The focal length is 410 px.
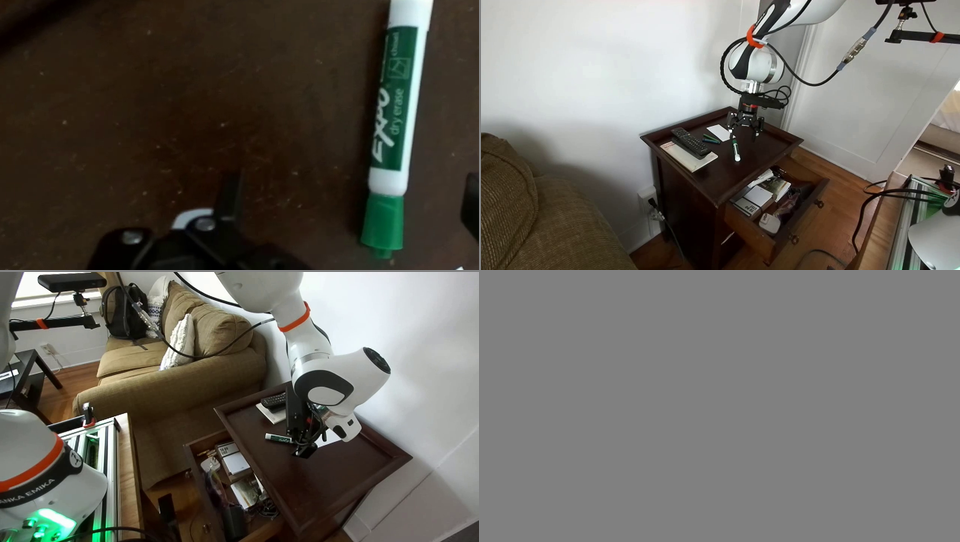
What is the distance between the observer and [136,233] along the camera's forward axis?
0.364 ft

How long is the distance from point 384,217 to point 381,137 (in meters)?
0.036

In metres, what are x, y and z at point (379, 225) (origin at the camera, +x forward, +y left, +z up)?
(0.175, -0.061, -0.040)

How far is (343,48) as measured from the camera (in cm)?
18.9

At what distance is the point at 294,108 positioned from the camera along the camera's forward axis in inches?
7.38

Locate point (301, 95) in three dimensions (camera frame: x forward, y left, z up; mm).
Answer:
(188, -29, 18)

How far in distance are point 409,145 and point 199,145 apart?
0.306 feet

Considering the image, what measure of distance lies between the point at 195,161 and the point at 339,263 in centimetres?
8.3

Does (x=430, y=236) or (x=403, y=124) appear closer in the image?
(x=403, y=124)

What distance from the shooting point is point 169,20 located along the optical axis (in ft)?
0.598

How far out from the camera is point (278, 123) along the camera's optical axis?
0.187 meters

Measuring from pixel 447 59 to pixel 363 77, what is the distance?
0.146 feet

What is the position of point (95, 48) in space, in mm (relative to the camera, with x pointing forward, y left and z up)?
(180, 61, 37)

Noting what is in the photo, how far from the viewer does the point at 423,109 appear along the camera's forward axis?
0.631 ft

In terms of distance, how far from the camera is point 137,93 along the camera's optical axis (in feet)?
0.597

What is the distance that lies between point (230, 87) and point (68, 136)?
0.072 meters

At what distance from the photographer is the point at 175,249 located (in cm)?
11.4

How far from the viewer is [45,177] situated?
181mm

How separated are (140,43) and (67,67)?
0.104 ft
